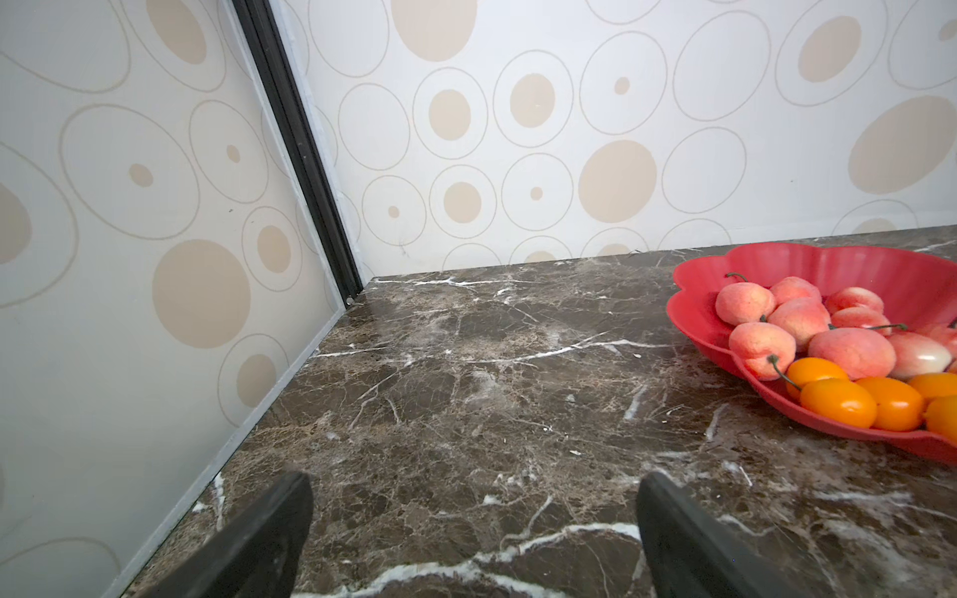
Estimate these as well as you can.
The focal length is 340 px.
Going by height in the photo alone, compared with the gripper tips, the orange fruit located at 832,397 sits higher.
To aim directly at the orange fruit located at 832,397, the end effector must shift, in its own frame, down.
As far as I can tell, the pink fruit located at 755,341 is 25.4 centimeters from the camera.
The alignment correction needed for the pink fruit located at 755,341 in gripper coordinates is 21.4 centimeters to the right and 5.4 centimeters down.
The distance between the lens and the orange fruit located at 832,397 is 20.5 centimeters.
